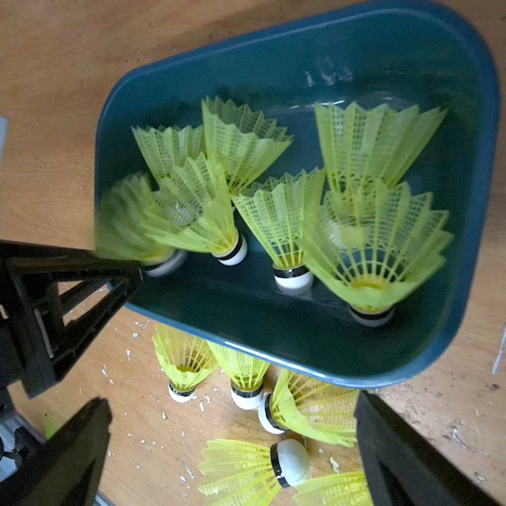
(1) If the gripper moves 20 centimetres in the direction it points, is it still short of the shuttlecock located at (244, 139), or not? Return a boolean.
Solution: False
(2) distance left right from fingers to the shuttlecock located at (244, 139)? Round it. Say it as you would aloud.
Solution: Right: one centimetre.
(3) To aim straight at the shuttlecock located at (244, 139), how far up or down in the gripper's frame should the gripper travel? Round it. Say it as you would aloud.
Solution: Up: seven centimetres.
